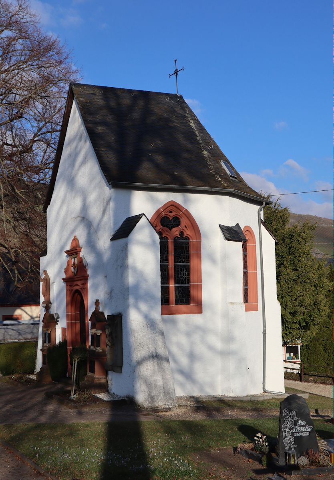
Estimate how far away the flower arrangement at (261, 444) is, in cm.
794.1
